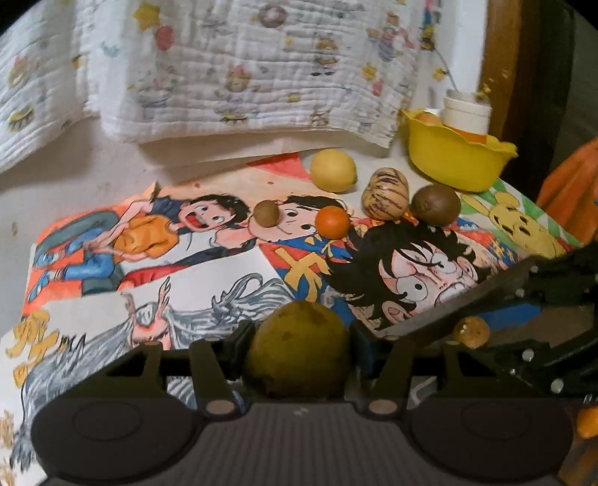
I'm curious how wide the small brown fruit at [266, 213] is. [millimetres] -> 27 mm
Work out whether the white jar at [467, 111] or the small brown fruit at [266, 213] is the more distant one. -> the white jar
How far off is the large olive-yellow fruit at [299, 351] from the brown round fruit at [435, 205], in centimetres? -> 24.6 cm
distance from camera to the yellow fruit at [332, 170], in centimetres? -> 32.1 cm
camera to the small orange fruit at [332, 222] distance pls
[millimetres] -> 256 mm
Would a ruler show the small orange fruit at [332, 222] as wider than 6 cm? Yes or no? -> no
